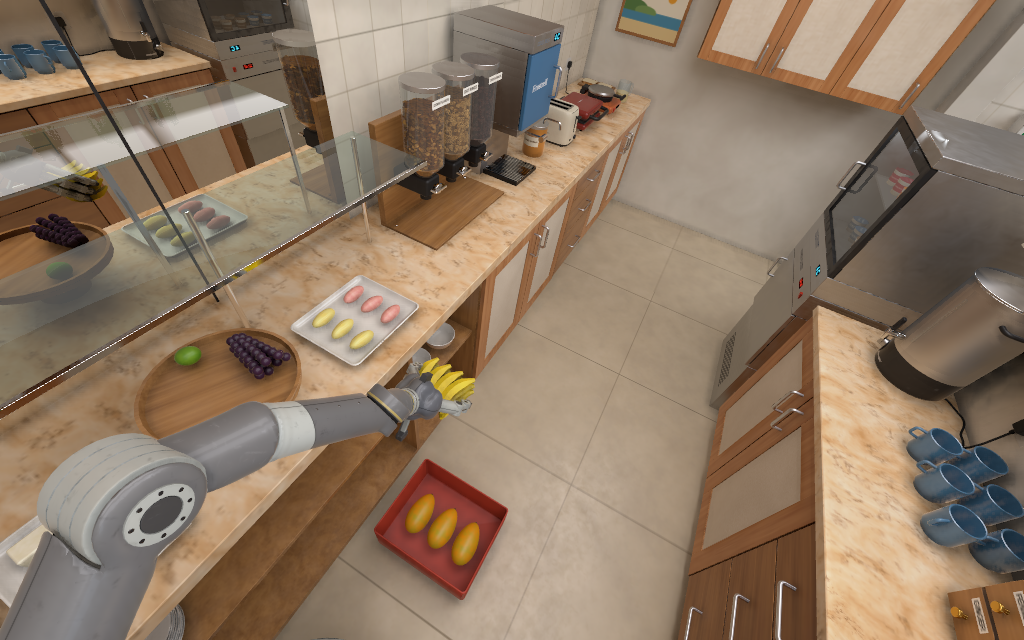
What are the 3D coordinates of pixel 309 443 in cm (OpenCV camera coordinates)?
(-28.9, 17.6, 56.8)

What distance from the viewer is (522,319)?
2.590 meters

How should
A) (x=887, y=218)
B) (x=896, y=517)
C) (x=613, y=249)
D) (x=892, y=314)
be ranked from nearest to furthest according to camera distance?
1. (x=896, y=517)
2. (x=887, y=218)
3. (x=892, y=314)
4. (x=613, y=249)

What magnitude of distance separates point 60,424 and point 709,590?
1.960 meters

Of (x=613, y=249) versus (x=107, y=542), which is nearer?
(x=107, y=542)

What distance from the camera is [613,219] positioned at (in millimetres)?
3545

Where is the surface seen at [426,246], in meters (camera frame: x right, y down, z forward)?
(-0.332, -0.286, 1.550)

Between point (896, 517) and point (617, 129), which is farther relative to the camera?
point (617, 129)

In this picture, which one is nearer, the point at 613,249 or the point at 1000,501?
the point at 1000,501

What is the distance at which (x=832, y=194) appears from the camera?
115.81 inches

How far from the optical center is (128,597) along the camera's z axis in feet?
1.248

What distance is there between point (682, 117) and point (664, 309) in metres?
1.539

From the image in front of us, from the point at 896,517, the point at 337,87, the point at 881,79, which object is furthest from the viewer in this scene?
the point at 881,79

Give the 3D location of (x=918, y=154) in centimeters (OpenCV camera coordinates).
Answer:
(139.6, -56.8, 136.9)

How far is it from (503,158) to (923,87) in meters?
2.344

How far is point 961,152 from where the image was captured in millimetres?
1274

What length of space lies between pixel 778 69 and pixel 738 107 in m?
0.469

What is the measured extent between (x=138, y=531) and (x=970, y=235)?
2.131 meters

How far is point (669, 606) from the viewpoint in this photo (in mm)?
1629

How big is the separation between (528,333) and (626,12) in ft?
7.912

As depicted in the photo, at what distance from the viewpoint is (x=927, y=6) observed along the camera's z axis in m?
2.013

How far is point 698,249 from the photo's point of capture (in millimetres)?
3403

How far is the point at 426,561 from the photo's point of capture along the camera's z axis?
161.7 cm
